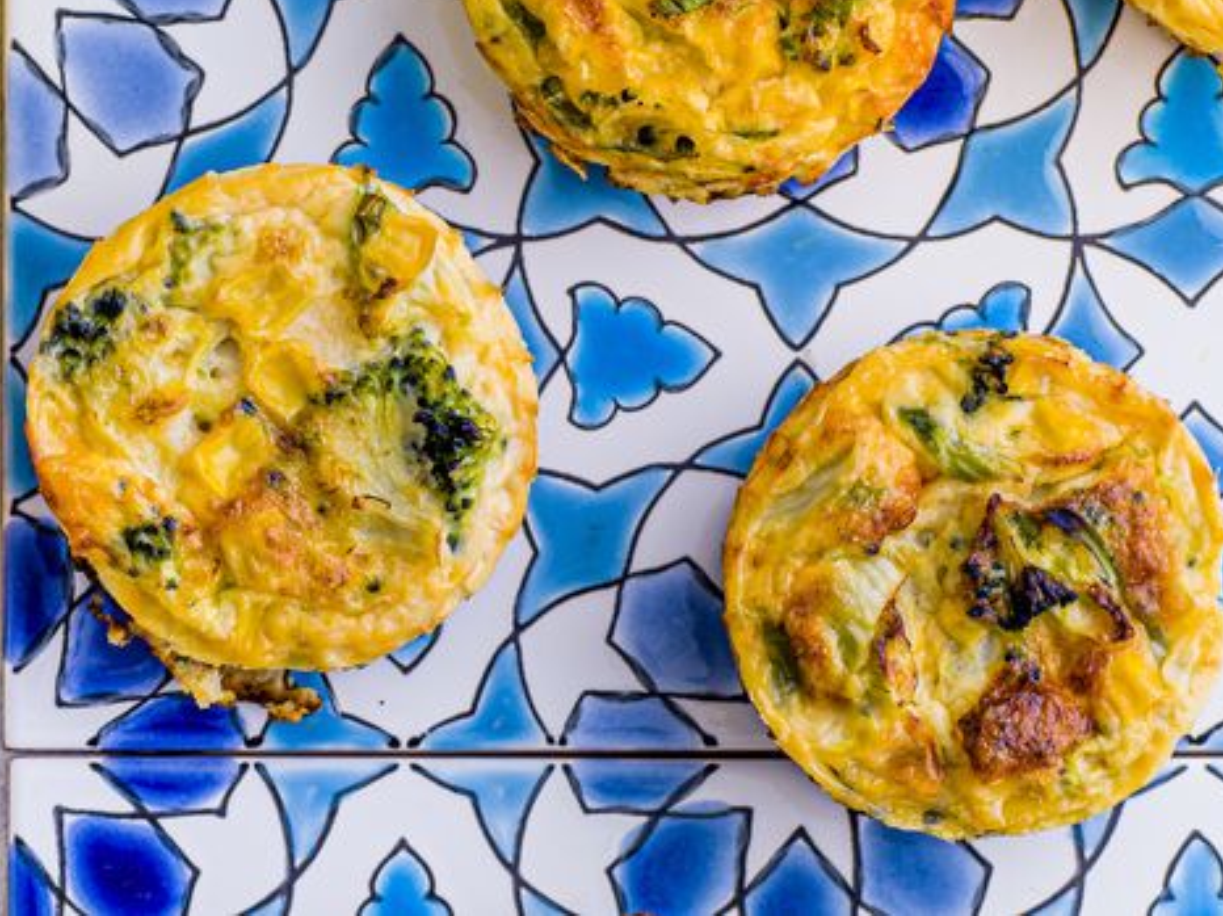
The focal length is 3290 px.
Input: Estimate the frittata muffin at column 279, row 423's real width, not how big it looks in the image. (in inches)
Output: Around 2.6 inches across.
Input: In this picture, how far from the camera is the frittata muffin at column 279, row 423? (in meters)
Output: Roughly 0.432 meters.
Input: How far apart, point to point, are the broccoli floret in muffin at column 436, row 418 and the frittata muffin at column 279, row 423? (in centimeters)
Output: The distance is about 2.1 centimeters.
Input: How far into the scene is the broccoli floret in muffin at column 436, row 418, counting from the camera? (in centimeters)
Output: The camera is 42.7 centimeters from the broccoli floret in muffin at column 436, row 418.
